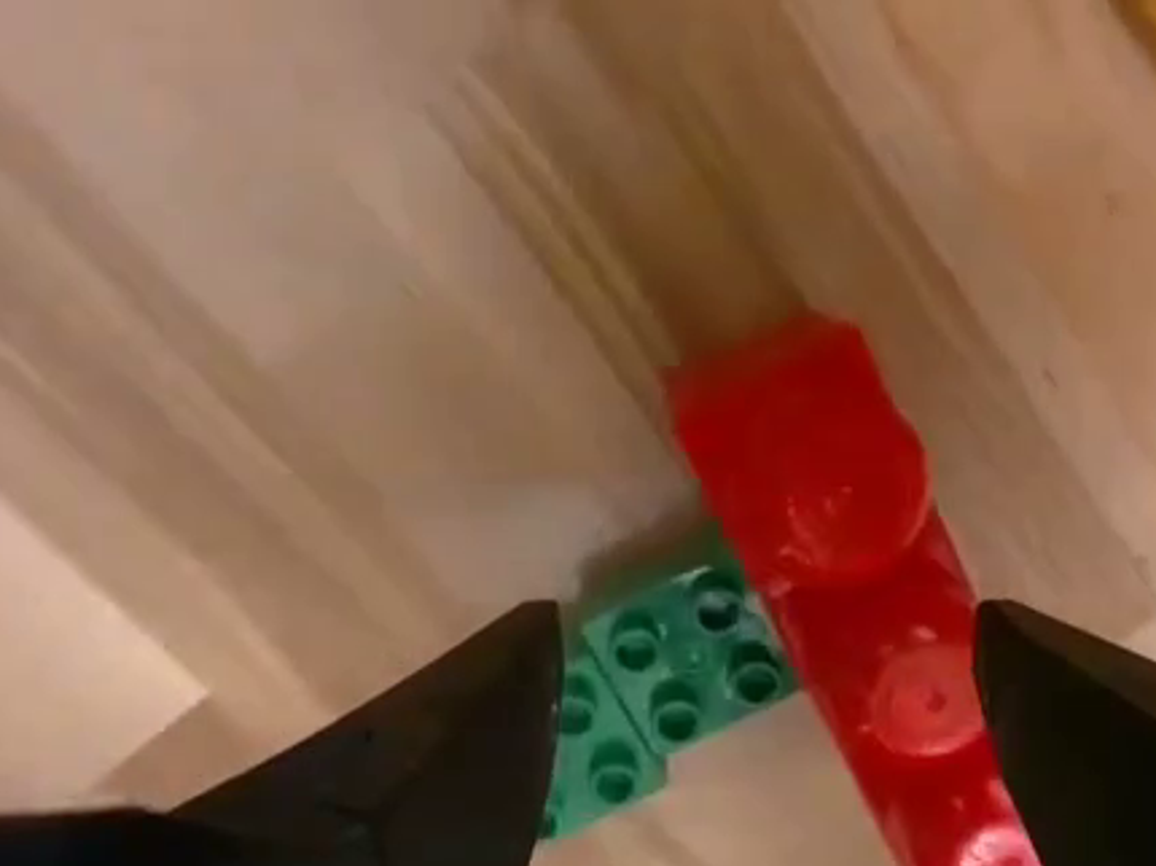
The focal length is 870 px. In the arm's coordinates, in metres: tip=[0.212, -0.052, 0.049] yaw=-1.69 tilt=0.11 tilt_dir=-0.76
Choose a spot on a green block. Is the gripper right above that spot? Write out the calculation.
Green block: pixel (668, 684)
Going straight down, the gripper lands at: (759, 572)
Gap right in the picture ≈ -0.013 m
Gap up in the picture ≈ -0.031 m
Picture right, in the arm's axes = (cos(yaw), sin(yaw)) = (cos(-1.69), sin(-1.69)) = (-0.119, -0.993)
Picture up, in the arm's axes = (-sin(yaw), cos(yaw)) = (0.993, -0.119)
Move = gap right × picture right + gap up × picture up = -0.013 × (-0.119, -0.993) + (-0.031) × (0.993, -0.119) = (-0.029, 0.017) m
Goal = tip + move = (0.212, -0.052) + (-0.029, 0.017) = (0.183, -0.035) m
Distance to move = √((-0.029)² + 0.017²) = 0.034 m
Lined up (within 0.02 m)? 0.034 ≥ 0.02, so no
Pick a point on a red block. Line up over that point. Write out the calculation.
Red block: pixel (856, 606)
Going straight down, the gripper lands at: (759, 572)
Gap right in the picture ≈ 0.014 m
Gap up in the picture ≈ -0.005 m
Picture right, in the arm's axes = (cos(yaw), sin(yaw)) = (cos(-1.69), sin(-1.69)) = (-0.119, -0.993)
Picture up, in the arm's axes = (-sin(yaw), cos(yaw)) = (0.993, -0.119)
Move = gap right × picture right + gap up × picture up = 0.014 × (-0.119, -0.993) + (-0.005) × (0.993, -0.119) = (-0.007, -0.013) m
Goal = tip + move = (0.212, -0.052) + (-0.007, -0.013) = (0.205, -0.065) m
Distance to move = √((-0.007)² + (-0.013)²) = 0.015 m
Lined up to begin with (within 0.02 m)? 0.015 < 0.02, so yes
